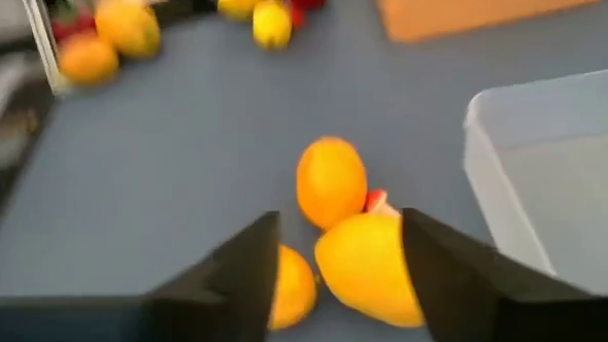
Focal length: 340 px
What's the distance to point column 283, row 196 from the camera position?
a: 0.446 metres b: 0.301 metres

b

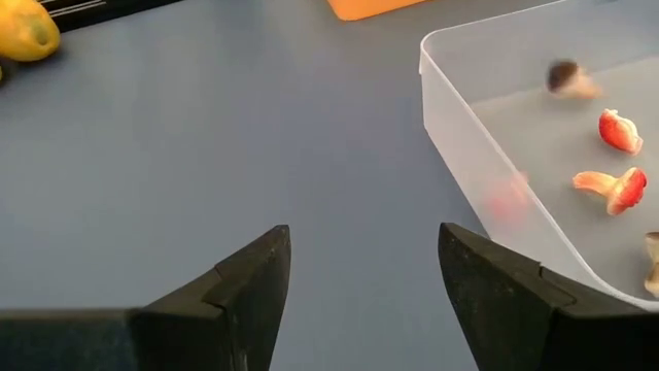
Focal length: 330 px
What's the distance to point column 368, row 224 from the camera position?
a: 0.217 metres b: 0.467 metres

a

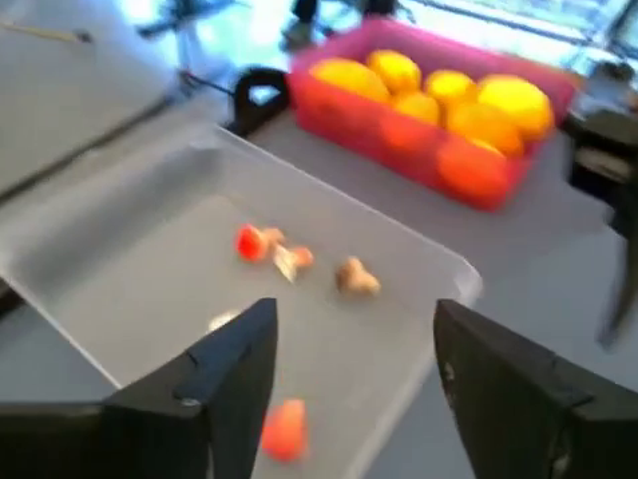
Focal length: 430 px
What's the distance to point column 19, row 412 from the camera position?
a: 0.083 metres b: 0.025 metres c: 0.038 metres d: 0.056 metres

c

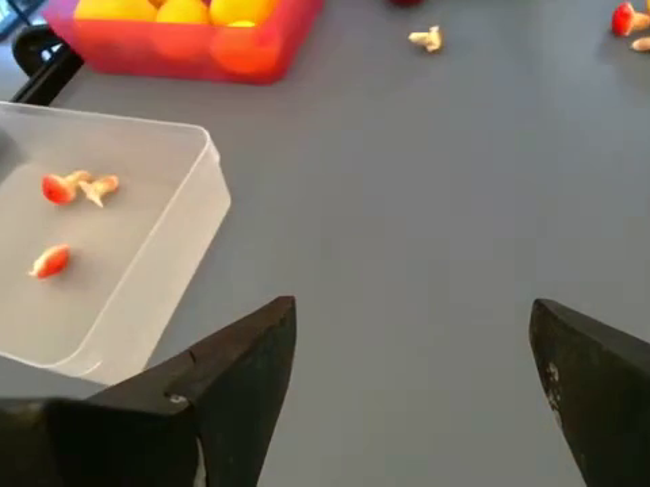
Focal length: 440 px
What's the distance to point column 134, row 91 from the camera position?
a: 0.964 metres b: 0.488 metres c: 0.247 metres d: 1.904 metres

b

